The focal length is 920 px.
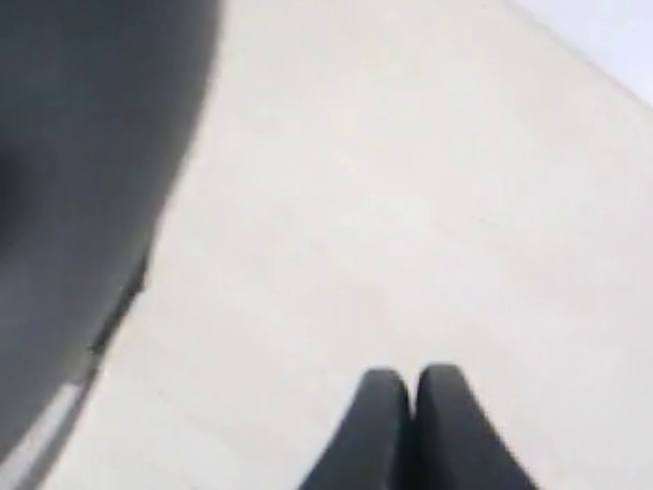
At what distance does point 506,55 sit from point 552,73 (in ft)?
0.119

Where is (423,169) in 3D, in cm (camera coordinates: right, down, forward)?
(6.2, -4.8, 58.3)

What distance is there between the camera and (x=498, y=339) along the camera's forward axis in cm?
54.9

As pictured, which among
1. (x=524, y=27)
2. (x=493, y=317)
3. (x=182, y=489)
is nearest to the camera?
(x=182, y=489)

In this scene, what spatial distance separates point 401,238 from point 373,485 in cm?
47.6

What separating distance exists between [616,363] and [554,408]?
0.053m

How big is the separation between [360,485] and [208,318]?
43.6 cm

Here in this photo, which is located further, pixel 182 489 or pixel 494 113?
pixel 494 113

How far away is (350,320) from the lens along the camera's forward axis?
1.755 ft

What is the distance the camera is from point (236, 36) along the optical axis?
1.939ft

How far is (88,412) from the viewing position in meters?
0.489

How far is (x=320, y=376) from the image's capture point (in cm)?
51.9

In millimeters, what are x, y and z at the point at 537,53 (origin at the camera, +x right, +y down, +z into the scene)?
(150, -136, 640)

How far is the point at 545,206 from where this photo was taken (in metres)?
0.592

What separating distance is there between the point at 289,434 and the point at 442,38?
29.0 cm

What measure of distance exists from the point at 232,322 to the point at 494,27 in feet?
0.939

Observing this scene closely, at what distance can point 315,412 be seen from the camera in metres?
0.511

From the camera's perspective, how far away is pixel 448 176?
585 millimetres

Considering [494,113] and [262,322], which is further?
[494,113]

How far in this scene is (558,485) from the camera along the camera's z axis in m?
0.522

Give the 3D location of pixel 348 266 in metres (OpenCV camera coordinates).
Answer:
(0.013, 0.013, 0.548)

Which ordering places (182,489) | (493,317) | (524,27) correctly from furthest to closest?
(524,27), (493,317), (182,489)

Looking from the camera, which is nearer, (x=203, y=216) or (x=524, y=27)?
(x=203, y=216)
